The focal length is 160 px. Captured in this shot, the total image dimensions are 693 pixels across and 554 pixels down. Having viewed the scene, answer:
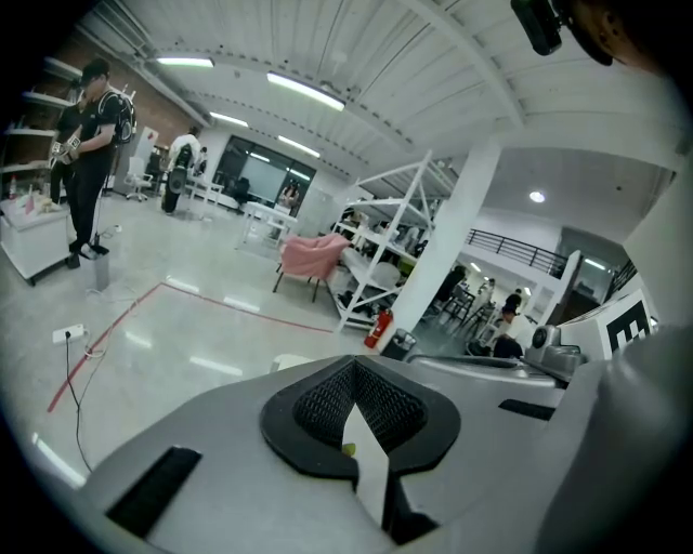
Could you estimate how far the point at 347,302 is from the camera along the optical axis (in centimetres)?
177.8

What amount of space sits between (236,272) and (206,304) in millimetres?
701

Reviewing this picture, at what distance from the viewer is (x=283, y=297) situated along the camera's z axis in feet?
5.588

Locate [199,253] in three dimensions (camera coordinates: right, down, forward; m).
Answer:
(-1.798, -0.276, 1.548)

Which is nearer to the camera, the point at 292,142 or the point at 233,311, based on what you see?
the point at 233,311

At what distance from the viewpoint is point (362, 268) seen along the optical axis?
1.956 meters

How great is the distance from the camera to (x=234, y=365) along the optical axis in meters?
0.777

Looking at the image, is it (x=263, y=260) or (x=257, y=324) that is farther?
(x=263, y=260)

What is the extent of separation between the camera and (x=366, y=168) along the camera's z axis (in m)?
4.077

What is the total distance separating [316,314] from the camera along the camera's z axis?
1.714 m

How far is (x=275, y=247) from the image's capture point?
3.134 m

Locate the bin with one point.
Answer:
(285,364)

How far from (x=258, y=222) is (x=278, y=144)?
2.635m

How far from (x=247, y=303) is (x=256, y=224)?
12.062 feet

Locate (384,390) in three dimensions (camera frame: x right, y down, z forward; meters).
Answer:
(0.019, 0.063, 0.080)

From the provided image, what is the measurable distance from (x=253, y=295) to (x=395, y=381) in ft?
5.542

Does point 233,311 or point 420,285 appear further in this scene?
point 420,285

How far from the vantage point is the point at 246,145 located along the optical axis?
382.0 cm
